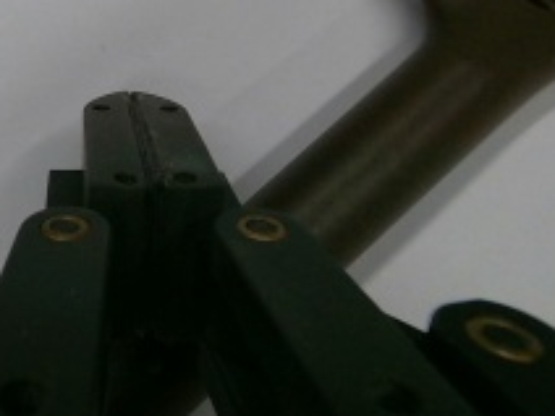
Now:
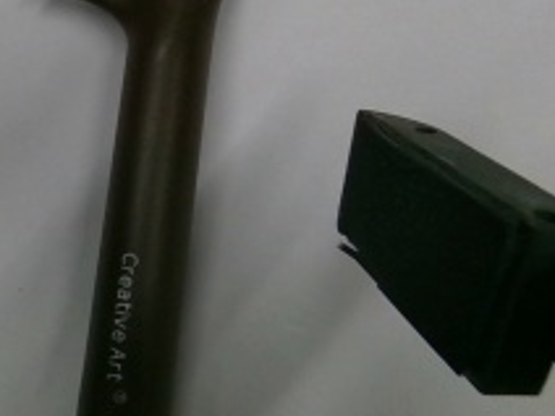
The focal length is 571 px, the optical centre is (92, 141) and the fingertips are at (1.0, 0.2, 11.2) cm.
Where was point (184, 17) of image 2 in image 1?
[509, 53]
